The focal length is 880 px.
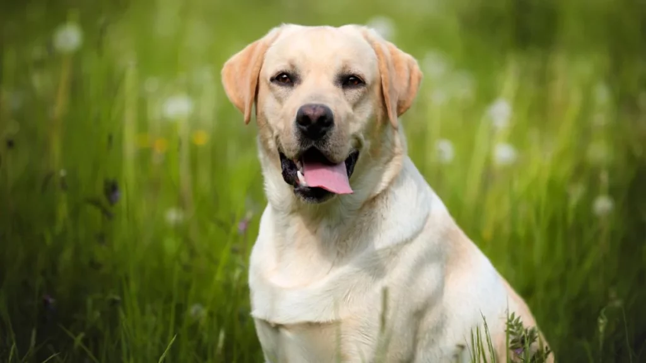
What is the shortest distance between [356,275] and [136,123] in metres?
3.77

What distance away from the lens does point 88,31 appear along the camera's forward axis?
29.2 feet

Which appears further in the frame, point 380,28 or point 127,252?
point 380,28

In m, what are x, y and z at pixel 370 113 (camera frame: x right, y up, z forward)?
(0.19, 0.28, 3.58)

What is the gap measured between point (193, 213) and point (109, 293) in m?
0.91

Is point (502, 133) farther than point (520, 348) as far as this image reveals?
Yes

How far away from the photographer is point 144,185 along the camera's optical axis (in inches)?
230

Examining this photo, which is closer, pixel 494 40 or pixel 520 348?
pixel 520 348

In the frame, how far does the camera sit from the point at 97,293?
169 inches

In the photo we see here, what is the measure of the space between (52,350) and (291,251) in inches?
45.4

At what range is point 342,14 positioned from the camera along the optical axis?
1241 cm

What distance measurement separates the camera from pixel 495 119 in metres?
5.91

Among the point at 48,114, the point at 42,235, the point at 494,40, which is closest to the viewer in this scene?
the point at 42,235

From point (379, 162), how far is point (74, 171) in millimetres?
2171

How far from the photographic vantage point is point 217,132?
7523 mm

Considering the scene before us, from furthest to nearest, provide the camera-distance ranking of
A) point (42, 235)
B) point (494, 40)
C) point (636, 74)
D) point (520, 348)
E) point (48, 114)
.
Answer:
1. point (494, 40)
2. point (636, 74)
3. point (48, 114)
4. point (42, 235)
5. point (520, 348)

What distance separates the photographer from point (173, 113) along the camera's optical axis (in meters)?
6.19

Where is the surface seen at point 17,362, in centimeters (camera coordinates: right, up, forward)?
(-122, -73, 351)

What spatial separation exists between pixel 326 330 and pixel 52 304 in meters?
1.46

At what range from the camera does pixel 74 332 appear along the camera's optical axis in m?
4.06

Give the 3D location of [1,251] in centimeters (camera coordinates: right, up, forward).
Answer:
(-161, -35, 440)

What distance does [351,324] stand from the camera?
132 inches

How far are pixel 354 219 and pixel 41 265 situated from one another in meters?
1.73
